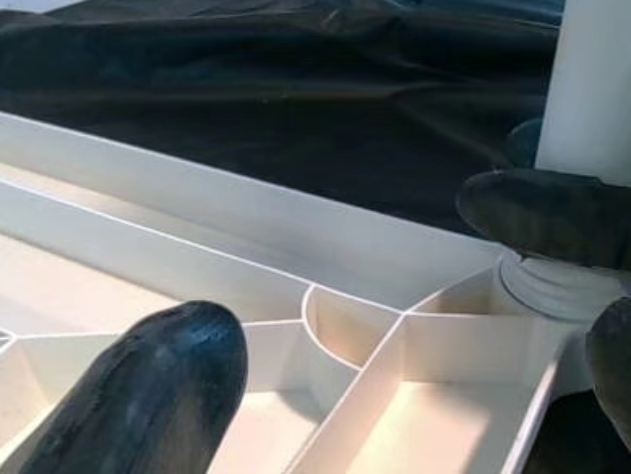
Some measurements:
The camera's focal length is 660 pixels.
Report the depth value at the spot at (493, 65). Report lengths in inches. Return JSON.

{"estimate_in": 16.9}

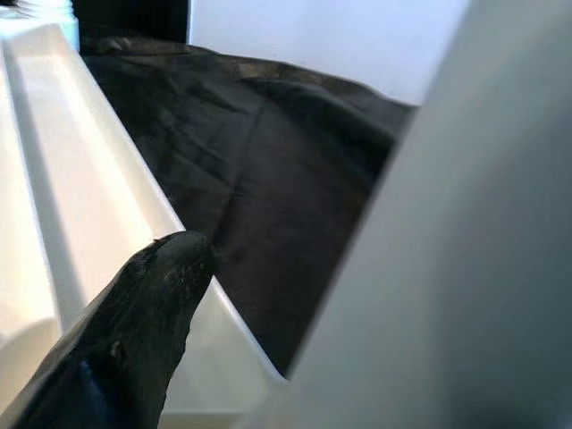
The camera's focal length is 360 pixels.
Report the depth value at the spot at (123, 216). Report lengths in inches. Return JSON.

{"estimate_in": 7.0}

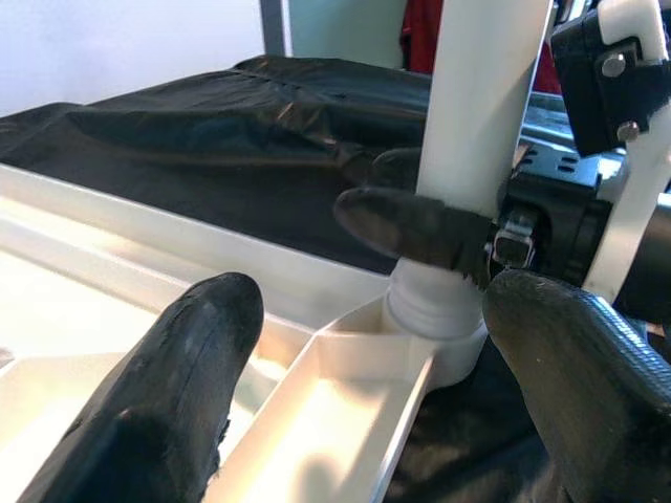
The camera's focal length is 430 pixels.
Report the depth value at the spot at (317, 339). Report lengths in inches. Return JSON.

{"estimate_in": 7.6}

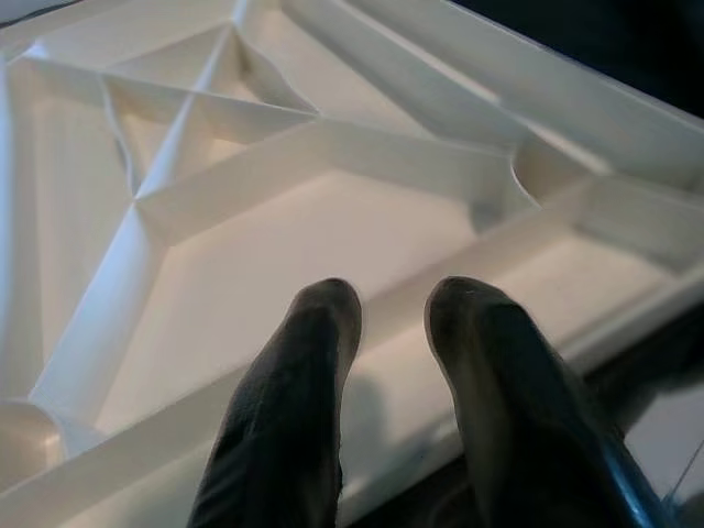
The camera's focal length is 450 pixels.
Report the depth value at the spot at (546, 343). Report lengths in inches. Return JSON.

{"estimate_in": 2.7}

